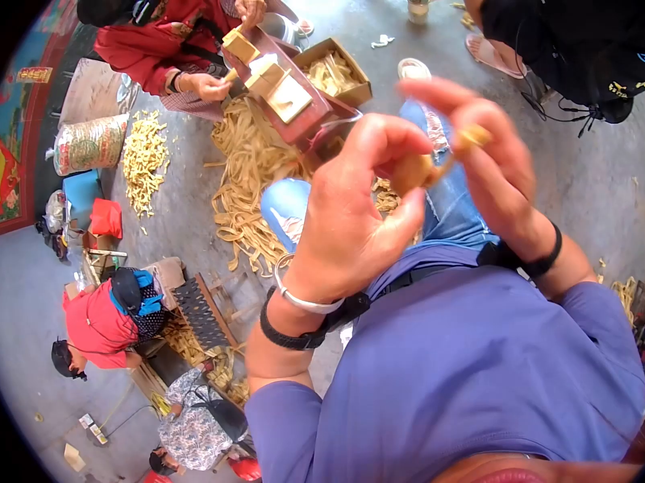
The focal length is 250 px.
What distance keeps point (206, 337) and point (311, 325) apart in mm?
966

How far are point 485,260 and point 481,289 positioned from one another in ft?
0.19

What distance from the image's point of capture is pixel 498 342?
16.1cm

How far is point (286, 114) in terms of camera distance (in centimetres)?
45.4

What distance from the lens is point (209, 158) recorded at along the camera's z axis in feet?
3.64

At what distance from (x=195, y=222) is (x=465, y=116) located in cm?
136.7

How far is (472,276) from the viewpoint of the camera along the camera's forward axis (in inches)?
9.46

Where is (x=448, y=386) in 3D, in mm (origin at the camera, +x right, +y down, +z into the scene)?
(101, 121, 158)

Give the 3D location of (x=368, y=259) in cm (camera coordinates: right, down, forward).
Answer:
(2.6, 1.0, 14.2)

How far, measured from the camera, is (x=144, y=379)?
4.528 ft

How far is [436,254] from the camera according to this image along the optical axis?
0.38 meters

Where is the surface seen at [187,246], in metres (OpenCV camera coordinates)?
(-0.788, 0.030, 1.293)

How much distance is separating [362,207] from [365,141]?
3.6cm

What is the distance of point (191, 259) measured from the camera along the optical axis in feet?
4.28

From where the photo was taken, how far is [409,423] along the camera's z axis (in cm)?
14.8

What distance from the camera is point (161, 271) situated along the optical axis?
1100 mm

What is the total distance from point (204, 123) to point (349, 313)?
121.7 cm
